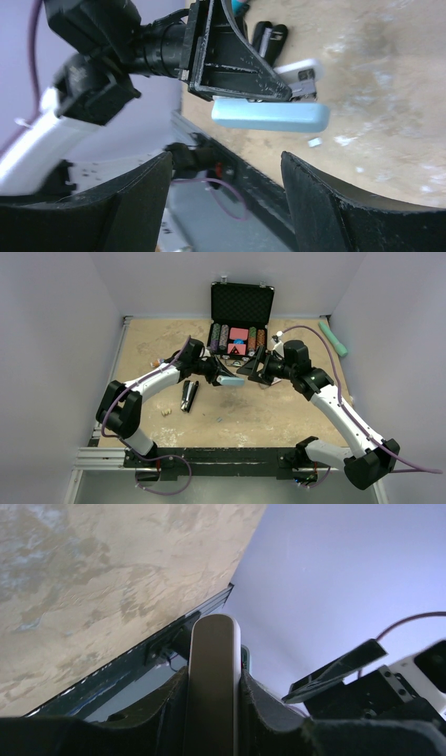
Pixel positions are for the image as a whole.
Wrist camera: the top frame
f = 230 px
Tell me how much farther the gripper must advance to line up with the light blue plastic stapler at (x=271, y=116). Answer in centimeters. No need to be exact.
5 centimeters
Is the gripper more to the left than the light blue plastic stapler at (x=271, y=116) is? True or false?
true
